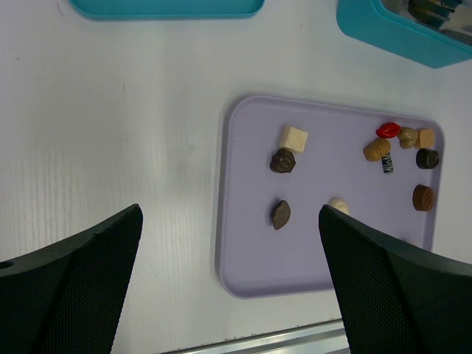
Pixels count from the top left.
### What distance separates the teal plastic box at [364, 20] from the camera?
about 305 millimetres

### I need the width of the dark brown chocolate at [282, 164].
about 25 millimetres

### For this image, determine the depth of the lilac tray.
about 329 millimetres

